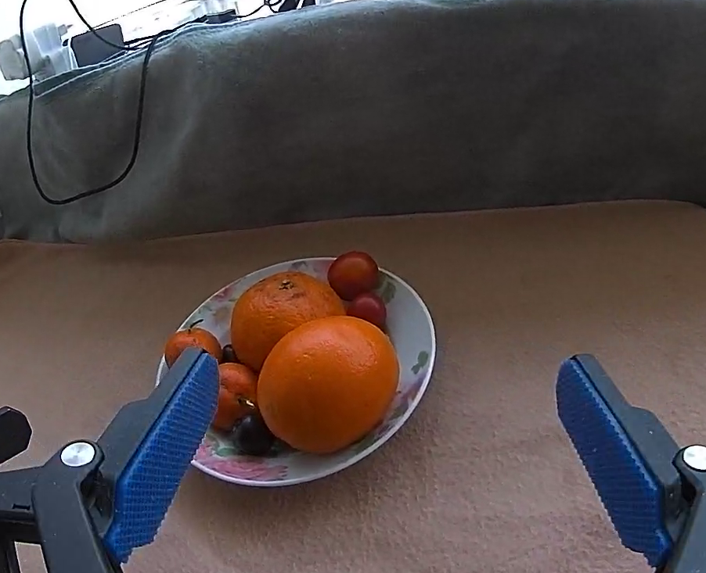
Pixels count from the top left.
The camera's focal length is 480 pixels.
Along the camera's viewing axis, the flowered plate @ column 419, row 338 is 11.1 inches out.
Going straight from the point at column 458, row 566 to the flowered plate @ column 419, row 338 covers 5.3 inches.
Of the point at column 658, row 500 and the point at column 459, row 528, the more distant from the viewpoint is the point at column 459, row 528.
